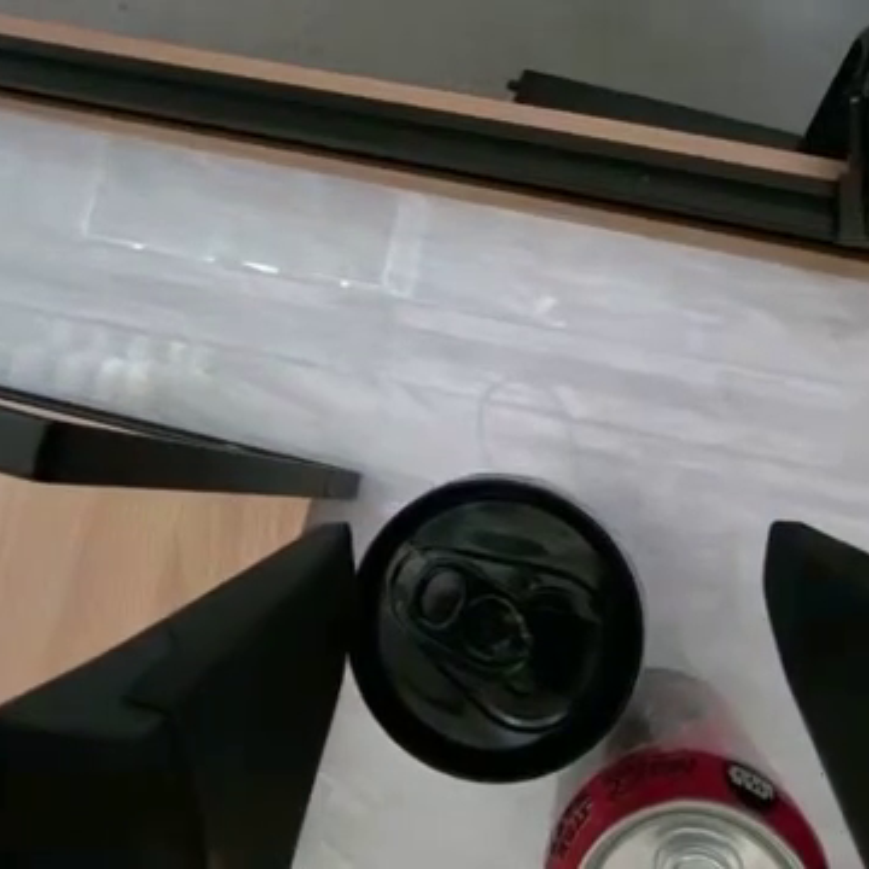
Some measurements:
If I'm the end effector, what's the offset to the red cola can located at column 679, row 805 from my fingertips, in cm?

right 3.0; down 8.1; forward 3.6

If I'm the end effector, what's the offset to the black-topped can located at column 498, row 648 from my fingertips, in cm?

left 1.0; down 3.0; forward 2.4

